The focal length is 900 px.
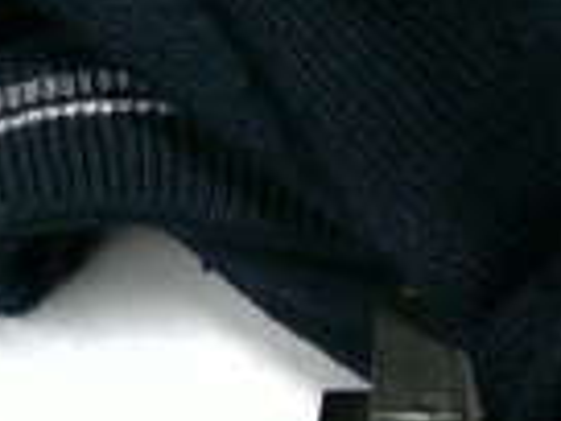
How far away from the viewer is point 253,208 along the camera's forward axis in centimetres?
12.4

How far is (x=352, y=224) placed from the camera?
0.10 metres

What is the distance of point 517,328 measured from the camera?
0.08m

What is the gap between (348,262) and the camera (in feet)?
0.39

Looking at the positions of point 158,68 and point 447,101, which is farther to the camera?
point 158,68

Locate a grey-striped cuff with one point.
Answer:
[35, 130]

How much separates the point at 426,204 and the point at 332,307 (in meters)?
0.04

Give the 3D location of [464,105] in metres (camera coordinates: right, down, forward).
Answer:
(0.018, -0.010, 0.085)

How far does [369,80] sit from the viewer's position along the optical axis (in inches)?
3.56

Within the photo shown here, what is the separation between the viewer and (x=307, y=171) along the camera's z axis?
0.344ft

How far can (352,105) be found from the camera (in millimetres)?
91

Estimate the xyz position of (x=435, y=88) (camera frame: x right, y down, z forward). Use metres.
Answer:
(0.015, -0.012, 0.087)

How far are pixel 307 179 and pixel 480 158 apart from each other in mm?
26

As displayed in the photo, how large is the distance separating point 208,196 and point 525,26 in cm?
6.6

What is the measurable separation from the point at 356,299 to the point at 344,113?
3.9cm

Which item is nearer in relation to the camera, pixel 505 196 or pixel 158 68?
pixel 505 196

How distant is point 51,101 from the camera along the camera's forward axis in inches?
5.68
